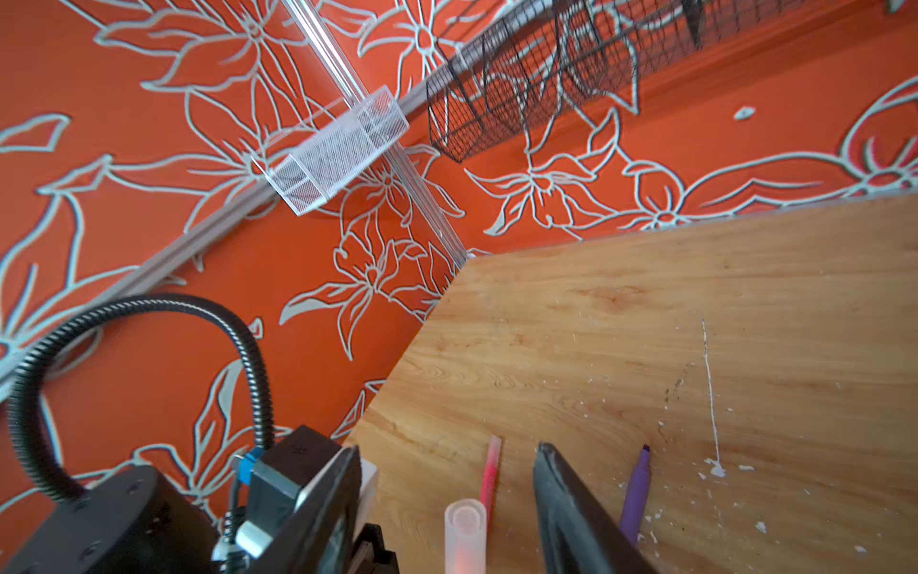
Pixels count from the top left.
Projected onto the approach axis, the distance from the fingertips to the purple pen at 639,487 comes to 0.134 metres.
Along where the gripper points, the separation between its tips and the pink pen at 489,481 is 0.191 metres.
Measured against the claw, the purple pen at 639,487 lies right.
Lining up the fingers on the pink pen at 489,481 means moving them 0.047 metres to the right and 0.298 metres down.
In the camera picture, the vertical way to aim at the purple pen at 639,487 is down.
